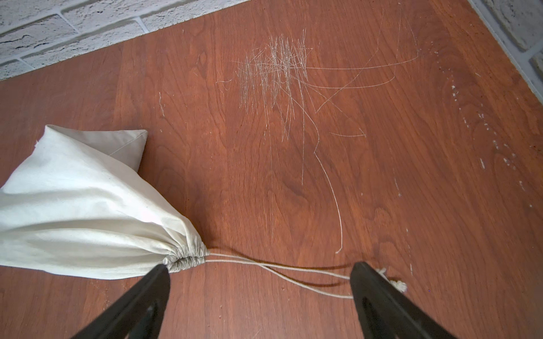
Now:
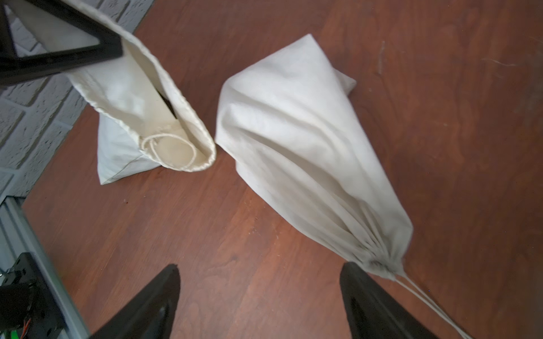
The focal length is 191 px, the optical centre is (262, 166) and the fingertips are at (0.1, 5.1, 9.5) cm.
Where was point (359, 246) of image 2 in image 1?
[161, 256]
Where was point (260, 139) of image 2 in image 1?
[39, 227]
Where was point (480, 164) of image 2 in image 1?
[235, 148]
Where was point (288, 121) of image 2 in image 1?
[60, 197]
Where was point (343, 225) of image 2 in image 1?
[141, 250]
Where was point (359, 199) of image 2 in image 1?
[153, 223]
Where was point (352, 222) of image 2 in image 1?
[148, 244]
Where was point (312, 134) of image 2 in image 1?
[87, 196]
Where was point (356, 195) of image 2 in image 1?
[149, 220]
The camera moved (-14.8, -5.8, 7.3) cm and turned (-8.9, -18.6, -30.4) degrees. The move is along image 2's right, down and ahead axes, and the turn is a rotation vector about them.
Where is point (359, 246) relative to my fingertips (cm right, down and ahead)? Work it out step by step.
In image 1: (161, 256)
Lens distortion: small
With the camera's turn undone = (161, 256) rotated by (8.9, 18.6, 30.4) degrees = (212, 177)
Parallax in x = 212 − 359 = -147 px
Pixels from centre = 212 − 262 = -50 px
Depth = (focal length × move right − pixels from centre × move ahead) / parallax = (191 × (-14.8) − (-50) × 7.3) / (-147) = (-2826.8 − (-365)) / (-147) = -2461.8 / (-147) = 16.7 cm
Right of the camera ≈ 8.6 cm
Down from the camera ≈ 6.5 cm
Offset = (right, down, depth) − fingertips = (8.6, 6.5, 16.7) − (0.1, 5.1, 9.5) = (8.5, 1.4, 7.2) cm
Would closing now pinch that exact spot? no
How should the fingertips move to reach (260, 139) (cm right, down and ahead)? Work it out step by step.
In image 1: (39, 227)
Lens distortion: small
With the camera's turn undone = (39, 227) rotated by (8.9, 18.6, 30.4) degrees = (152, 109)
Parallax in x = 152 − 260 = -108 px
Pixels from centre = 152 − 262 = -110 px
Depth = (focal length × move right − pixels from centre × move ahead) / parallax = (191 × (-14.8) − (-110) × 7.3) / (-108) = (-2826.8 − (-803)) / (-108) = -2023.8 / (-108) = 18.7 cm
Right of the camera ≈ -0.2 cm
Down from the camera ≈ -2.5 cm
Offset = (right, down, depth) − fingertips = (-0.2, -2.5, 18.7) − (0.1, 5.1, 9.5) = (-0.3, -7.6, 9.2) cm
Would closing now pinch that exact spot? no
